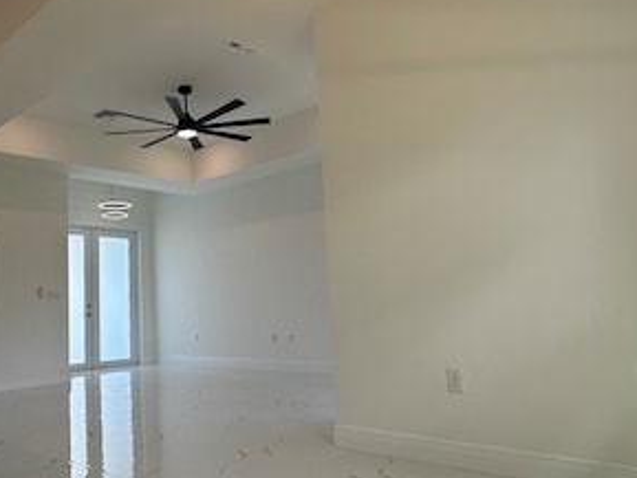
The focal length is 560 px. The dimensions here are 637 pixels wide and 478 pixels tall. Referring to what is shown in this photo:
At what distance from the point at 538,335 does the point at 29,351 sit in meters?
5.84

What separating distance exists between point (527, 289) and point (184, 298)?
6924 mm

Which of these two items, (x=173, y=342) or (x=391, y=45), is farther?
(x=173, y=342)

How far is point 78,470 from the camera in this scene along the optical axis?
3012mm

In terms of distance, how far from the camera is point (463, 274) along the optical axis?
323 cm

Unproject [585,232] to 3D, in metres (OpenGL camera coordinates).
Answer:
(1.23, 0.03, -2.92)

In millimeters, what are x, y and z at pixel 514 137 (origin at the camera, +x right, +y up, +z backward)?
(975, 522, -3130)

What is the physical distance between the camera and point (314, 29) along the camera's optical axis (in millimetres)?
3992

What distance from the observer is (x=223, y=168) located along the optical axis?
767cm

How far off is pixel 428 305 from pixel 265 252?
512 cm

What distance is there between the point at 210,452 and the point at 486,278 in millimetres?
1928

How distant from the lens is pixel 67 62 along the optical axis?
156 inches

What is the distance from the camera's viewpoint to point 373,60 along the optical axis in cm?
364

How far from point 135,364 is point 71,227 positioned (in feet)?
8.13

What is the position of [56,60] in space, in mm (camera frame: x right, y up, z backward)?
(-1943, 1309, -3903)

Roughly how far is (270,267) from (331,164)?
4.56 meters

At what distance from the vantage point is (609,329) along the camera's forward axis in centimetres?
283

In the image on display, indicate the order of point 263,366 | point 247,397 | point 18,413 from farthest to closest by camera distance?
point 263,366 → point 247,397 → point 18,413

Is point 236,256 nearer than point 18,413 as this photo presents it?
No

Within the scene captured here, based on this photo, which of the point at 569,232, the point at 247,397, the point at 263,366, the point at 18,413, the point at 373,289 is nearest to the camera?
the point at 569,232

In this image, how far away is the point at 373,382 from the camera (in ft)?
11.5

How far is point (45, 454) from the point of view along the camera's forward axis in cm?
333

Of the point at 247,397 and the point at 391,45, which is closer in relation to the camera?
the point at 391,45
